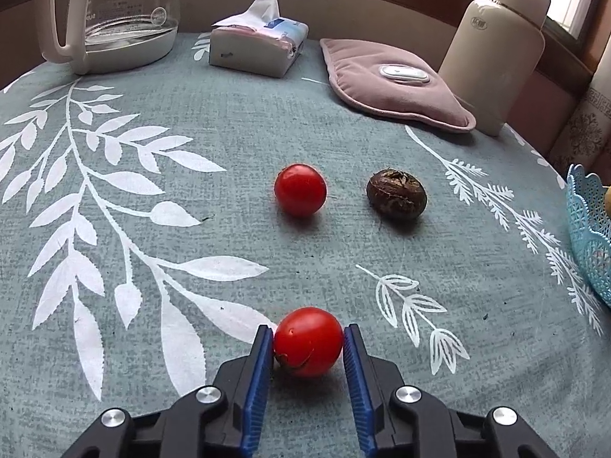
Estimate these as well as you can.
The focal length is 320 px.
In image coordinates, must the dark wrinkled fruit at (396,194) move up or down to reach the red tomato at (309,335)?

Down.

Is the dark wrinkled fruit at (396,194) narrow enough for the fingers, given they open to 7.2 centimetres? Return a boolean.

True

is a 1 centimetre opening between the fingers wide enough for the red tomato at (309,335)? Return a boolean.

False

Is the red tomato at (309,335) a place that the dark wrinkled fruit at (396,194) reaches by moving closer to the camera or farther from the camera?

Closer.

